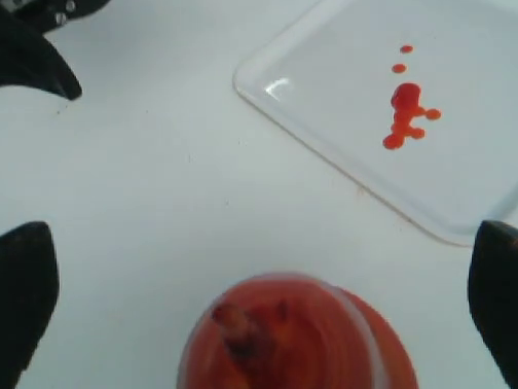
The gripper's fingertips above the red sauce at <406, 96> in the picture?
no
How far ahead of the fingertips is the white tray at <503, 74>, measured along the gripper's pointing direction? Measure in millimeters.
approximately 270 millimeters
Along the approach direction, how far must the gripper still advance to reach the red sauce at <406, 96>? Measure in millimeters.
approximately 277 millimeters
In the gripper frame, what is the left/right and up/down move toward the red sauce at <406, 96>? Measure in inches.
right: 4.7 inches, then down: 1.2 inches
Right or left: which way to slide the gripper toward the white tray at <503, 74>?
right
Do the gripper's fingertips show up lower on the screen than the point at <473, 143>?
yes
